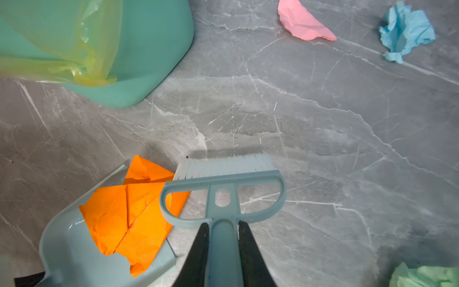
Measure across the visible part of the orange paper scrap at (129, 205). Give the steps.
Actual size ≈ 8.0 cm
Opposite edges: (111, 186), (164, 241)
Size in the image = √((164 - 111)² + (241 - 186)²) = 76 px
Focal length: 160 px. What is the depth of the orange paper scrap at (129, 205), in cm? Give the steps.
Distance = focal length · actual size / size in the image = 160 · 8.0 / 76 = 16.8 cm
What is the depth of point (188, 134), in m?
0.217
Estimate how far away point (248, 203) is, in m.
0.188
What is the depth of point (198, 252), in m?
0.066
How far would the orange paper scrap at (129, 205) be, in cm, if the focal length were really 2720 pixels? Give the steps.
Distance = focal length · actual size / size in the image = 2720 · 8.0 / 76 = 286.3 cm
